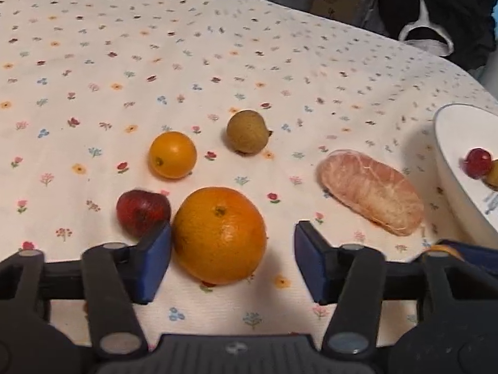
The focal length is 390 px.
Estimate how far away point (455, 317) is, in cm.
6.0
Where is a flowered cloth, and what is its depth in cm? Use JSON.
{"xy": [2, 131], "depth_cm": 20.1}
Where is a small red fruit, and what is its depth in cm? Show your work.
Location: (141, 208)
Edge pixels: (119, 223), (164, 196)
Apparent size = √((164 − 119)² + (223 − 196)²) = 52 px
Actual size ≈ 2.4 cm
Depth = focal length × actual size / apparent size = 390 × 2.4 / 52 = 18.0 cm
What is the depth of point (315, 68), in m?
0.36
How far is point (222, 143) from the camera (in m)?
0.25
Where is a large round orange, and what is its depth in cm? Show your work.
Location: (219, 239)
Edge pixels: (219, 187), (219, 284)
Apparent size = 284 − 187 = 97 px
Actual size ≈ 4.2 cm
Depth = focal length × actual size / apparent size = 390 × 4.2 / 97 = 16.9 cm
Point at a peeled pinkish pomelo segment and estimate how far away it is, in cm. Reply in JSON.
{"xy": [370, 188], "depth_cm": 22.8}
